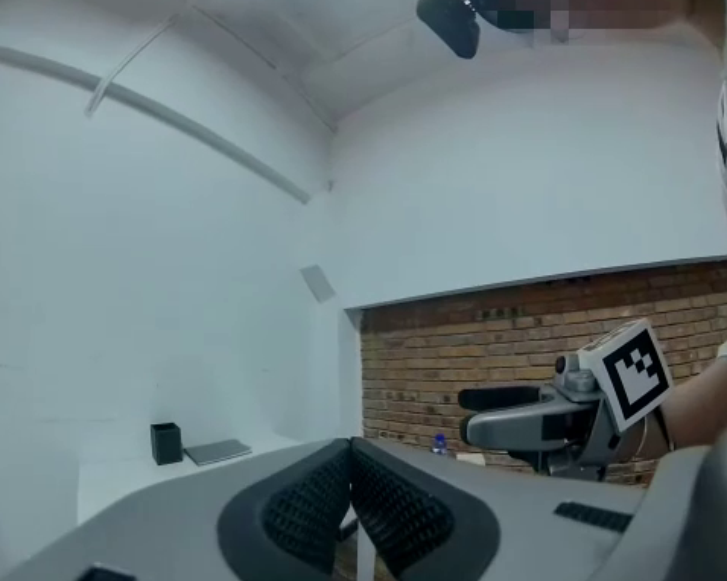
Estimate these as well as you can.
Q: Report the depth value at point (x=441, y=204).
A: 1.26m
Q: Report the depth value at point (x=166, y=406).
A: 0.61m
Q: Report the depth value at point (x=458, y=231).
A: 1.17m
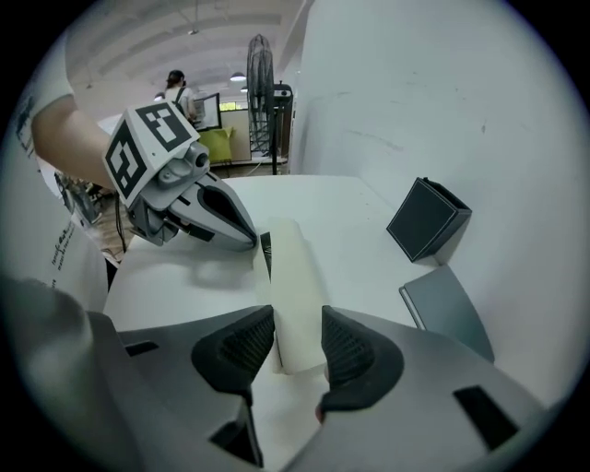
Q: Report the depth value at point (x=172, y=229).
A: 0.14m
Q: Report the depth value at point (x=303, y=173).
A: 1.13m
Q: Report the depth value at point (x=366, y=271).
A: 0.20m
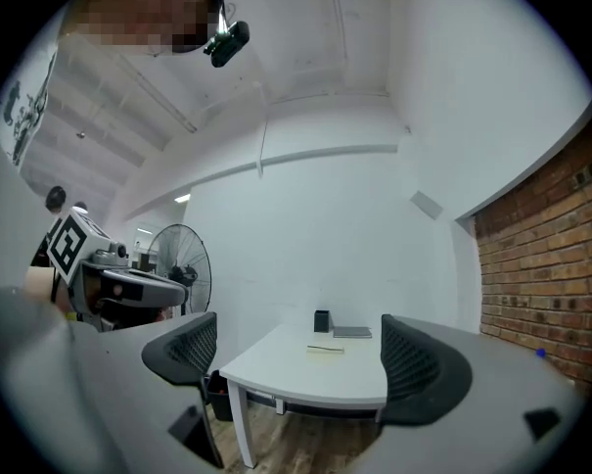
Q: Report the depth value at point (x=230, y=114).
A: 1.99m
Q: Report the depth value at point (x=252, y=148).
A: 1.51m
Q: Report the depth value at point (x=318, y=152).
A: 1.28m
